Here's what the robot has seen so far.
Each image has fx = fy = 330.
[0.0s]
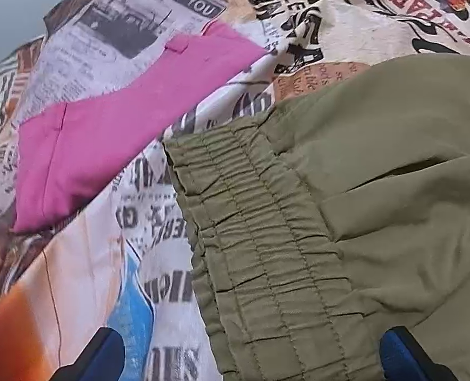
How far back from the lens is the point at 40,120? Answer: 32.5 cm
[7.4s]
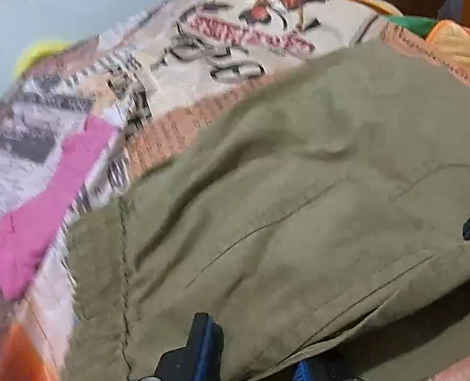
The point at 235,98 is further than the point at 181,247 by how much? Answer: 17.4 cm
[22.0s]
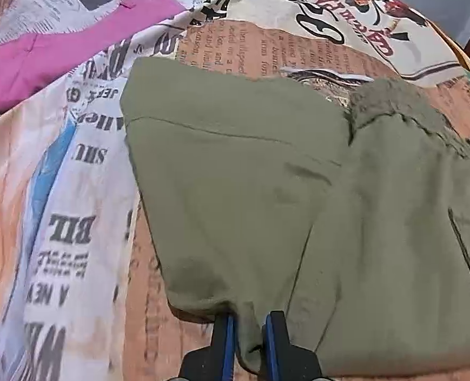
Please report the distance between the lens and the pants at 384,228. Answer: 13.8 cm
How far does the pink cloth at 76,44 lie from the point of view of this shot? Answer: 34.6 cm
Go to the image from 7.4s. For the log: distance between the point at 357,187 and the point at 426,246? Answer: 5.4 cm
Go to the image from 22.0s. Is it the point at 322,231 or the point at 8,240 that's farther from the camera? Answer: The point at 8,240
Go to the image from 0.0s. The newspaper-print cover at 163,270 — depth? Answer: 15.1 cm
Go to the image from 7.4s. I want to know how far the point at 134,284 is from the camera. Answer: 17.6 cm
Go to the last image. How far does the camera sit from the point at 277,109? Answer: 19.0 cm
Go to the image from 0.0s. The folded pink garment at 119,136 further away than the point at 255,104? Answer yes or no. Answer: Yes
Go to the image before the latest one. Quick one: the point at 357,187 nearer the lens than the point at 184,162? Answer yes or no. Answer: Yes
